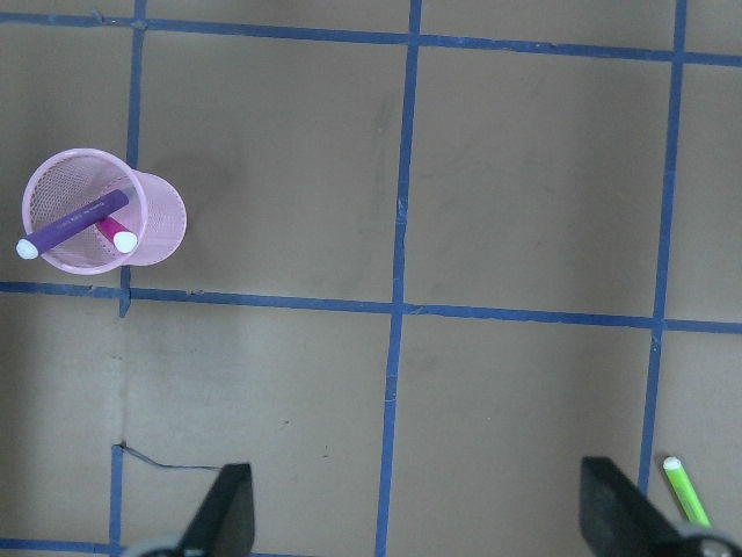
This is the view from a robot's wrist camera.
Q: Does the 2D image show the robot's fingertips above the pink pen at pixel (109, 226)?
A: no
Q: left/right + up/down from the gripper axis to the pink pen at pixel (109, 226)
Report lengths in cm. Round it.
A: left by 21 cm, then up by 7 cm
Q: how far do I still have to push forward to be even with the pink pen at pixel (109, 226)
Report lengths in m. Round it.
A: 0.26 m
